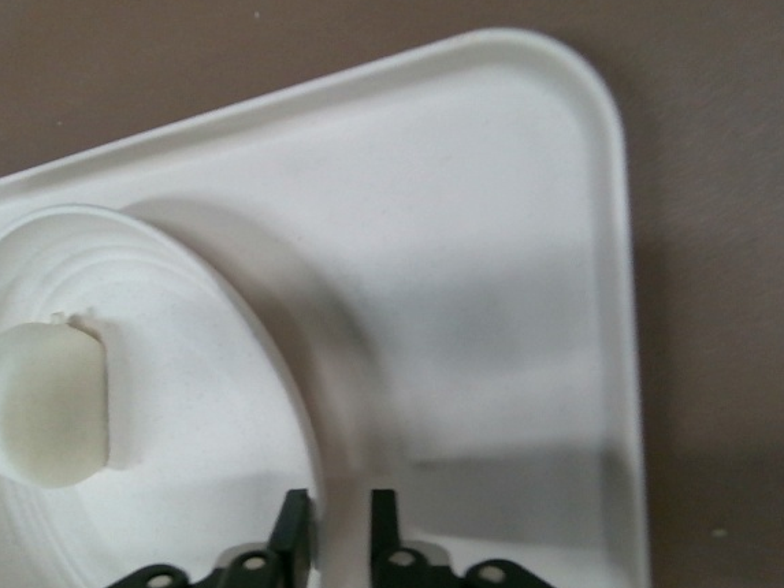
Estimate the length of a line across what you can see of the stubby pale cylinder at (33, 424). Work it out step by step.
Actual size ≈ 6.0 cm
Opposite edges: (30, 322), (36, 485)
Size in the image = √((36 − 30)² + (485 − 322)²) = 163 px
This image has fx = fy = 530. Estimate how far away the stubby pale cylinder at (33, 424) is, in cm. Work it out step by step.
Depth = focal length × actual size ÷ size in the image = 530 × 6.0 ÷ 163 = 19.5 cm
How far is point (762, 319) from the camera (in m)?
0.12
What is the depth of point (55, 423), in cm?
19.4
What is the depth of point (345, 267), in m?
0.17
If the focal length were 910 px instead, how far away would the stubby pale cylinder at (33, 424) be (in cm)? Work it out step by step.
Depth = focal length × actual size ÷ size in the image = 910 × 6.0 ÷ 163 = 33.5 cm
